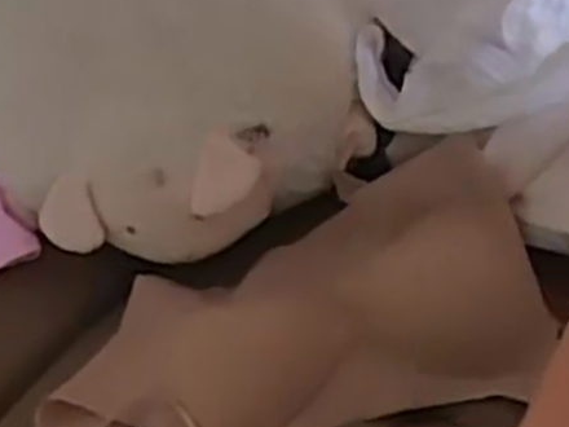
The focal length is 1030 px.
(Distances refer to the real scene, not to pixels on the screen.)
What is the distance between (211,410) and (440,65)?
284mm

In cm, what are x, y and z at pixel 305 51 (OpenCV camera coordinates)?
(1.7, -12.1, 78.0)

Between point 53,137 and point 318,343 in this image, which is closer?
point 318,343

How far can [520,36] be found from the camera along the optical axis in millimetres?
656

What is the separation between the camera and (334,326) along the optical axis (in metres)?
0.704

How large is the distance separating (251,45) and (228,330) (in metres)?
0.213

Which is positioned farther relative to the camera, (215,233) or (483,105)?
(215,233)

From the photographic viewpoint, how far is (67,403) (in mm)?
719

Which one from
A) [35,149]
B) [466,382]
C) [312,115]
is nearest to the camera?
[466,382]

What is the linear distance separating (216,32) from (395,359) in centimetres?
27.3

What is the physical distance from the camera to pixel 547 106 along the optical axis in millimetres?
676

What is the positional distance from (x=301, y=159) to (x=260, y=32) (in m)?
0.098

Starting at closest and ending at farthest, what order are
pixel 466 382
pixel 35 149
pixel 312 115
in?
pixel 466 382 → pixel 312 115 → pixel 35 149

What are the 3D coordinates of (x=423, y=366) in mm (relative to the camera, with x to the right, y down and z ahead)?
(94, 104, 687)

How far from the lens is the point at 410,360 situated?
2.264 feet

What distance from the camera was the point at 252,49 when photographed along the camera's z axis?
0.777 metres

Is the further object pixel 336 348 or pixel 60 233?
pixel 60 233

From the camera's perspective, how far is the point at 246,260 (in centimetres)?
79.7

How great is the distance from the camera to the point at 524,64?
66.2 centimetres

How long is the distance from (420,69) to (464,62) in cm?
5.8

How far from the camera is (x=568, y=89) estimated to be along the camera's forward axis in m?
0.659

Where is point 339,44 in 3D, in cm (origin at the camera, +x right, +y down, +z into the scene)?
(4.2, -12.7, 78.1)

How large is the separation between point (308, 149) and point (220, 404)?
19.7 cm
